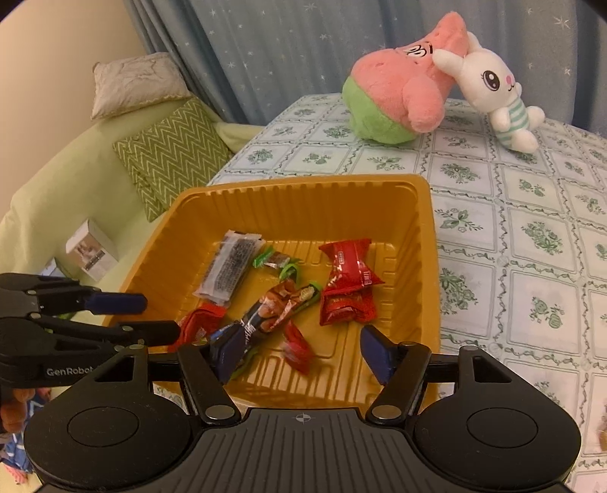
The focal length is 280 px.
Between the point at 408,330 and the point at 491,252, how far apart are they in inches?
5.37

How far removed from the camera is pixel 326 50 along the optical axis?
648 millimetres

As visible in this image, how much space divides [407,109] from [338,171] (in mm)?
124

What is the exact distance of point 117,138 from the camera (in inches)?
34.71

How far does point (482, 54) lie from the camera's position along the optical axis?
0.250 meters

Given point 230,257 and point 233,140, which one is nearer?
point 230,257

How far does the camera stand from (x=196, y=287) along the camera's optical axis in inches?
11.80

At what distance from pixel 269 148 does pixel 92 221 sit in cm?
90.2

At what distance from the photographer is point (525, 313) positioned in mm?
187

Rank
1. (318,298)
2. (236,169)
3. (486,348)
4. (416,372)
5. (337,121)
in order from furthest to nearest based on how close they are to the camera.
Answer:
(337,121), (236,169), (318,298), (486,348), (416,372)

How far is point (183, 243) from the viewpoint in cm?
30.1

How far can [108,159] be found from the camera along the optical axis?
0.881 m

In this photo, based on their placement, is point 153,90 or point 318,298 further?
point 153,90

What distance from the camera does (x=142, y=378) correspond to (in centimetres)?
6.5

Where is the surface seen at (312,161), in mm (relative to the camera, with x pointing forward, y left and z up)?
(392, -15, 145)

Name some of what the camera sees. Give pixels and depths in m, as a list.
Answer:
- orange tray (304,182): 0.260 m
- small red candy (298,347): 0.213 m
- white rabbit plush (493,87): 0.252 m
- small white box (91,250): 0.842 m

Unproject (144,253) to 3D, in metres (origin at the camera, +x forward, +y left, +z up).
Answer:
(0.259, 0.162, 0.010)

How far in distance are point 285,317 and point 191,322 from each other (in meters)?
0.086
